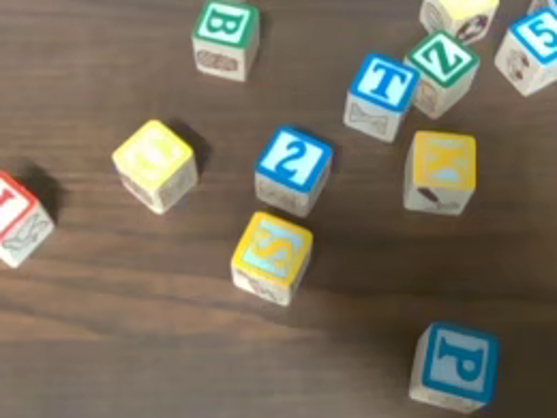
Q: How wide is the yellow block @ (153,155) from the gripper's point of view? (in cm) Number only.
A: 3.1
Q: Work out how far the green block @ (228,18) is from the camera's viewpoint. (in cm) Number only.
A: 38.1
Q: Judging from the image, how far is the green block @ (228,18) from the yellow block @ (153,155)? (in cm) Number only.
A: 9.3
